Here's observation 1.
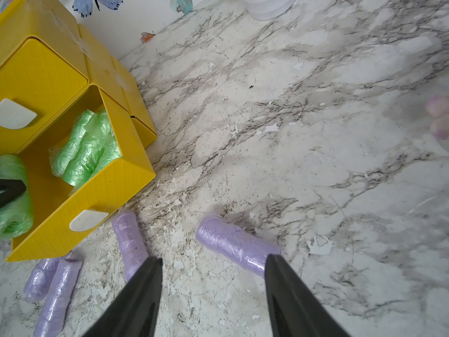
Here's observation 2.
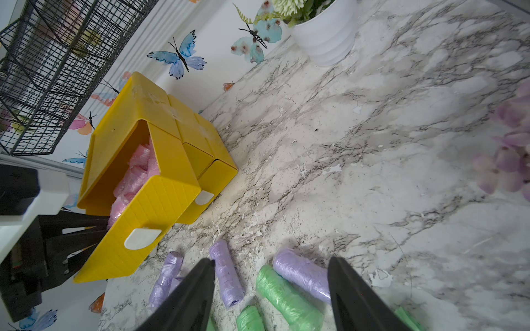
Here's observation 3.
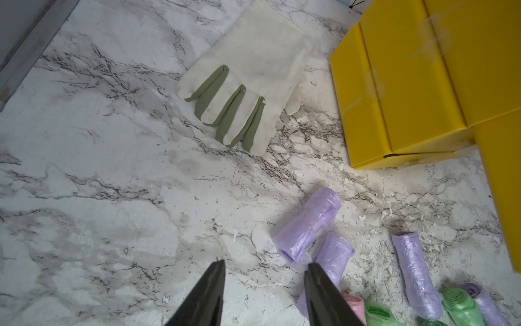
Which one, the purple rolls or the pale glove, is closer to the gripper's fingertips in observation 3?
purple rolls
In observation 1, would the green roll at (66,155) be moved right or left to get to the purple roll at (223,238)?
right
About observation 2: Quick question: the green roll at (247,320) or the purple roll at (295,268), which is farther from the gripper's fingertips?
green roll
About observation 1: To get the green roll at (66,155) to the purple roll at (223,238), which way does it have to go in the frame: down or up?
down
